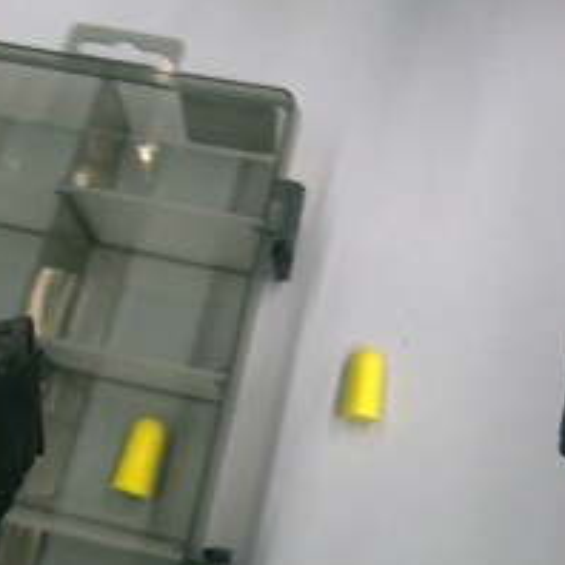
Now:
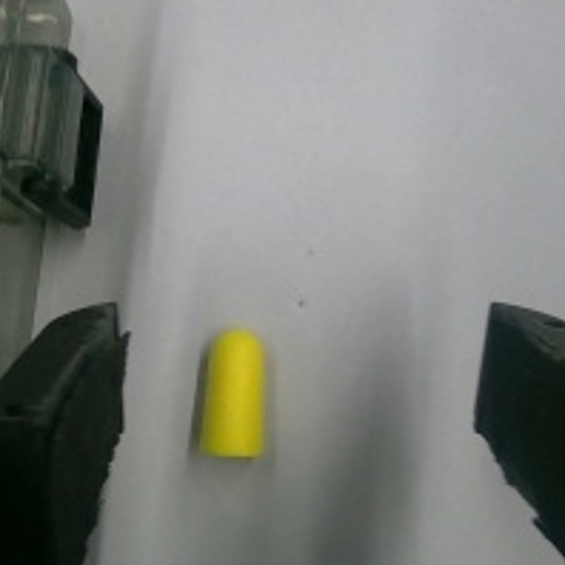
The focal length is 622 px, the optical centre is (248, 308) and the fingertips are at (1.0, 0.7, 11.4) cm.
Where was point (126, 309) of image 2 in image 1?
[300, 332]
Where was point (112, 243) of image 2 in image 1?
[295, 293]
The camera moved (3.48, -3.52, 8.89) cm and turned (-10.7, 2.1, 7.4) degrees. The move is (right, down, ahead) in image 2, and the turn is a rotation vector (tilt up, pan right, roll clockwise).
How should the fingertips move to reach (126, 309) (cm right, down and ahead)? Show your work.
Same point in image 1: (300, 332)
Lens distortion: small
Without the rotation = (300, 332) rotated by (10.7, -2.1, -7.4) degrees = (273, 210)
Disparity in x = 273 - 126 = 147 px
Pixels from centre = 273 - 248 = 25 px
Depth = (focal length × move right - pixels from centre × move ahead) / disparity = (622 × 3.48 - 25 × 8.89) / 147 = (2164.56 - 222.25) / 147 = 1942.31 / 147 = 13.2 cm
Right of the camera = (x - centre x) × depth / focal length = (126 - 248) × 13.2 / 622 = -2.6 cm
Down from the camera = (y - centre y) × depth / focal length = (309 - 308) × 13.2 / 622 = 0.0 cm
From the fingertips = (right, down, depth) - fingertips = (-2.6, 0.0, 13.2) - (1.0, 0.7, 11.4) = (-3.6, -0.7, 1.8) cm
Would the fingertips close on that exact spot? no
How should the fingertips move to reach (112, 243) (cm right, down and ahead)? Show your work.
Same point in image 1: (295, 293)
Lens distortion: small
Without the rotation = (295, 293) rotated by (10.7, -2.1, -7.4) degrees = (263, 171)
Disparity in x = 263 - 112 = 151 px
Pixels from centre = 263 - 248 = 15 px
Depth = (focal length × move right - pixels from centre × move ahead) / disparity = (622 × 3.48 - 15 × 8.89) / 151 = (2164.56 - 133.35) / 151 = 2031.21 / 151 = 13.5 cm
Right of the camera = (x - centre x) × depth / focal length = (112 - 248) × 13.5 / 622 = -3.0 cm
Down from the camera = (y - centre y) × depth / focal length = (243 - 308) × 13.5 / 622 = -1.4 cm
From the fingertips = (right, down, depth) - fingertips = (-3.0, -1.4, 13.5) - (1.0, 0.7, 11.4) = (-4.0, -2.1, 2.1) cm
Would the fingertips close on that exact spot? no
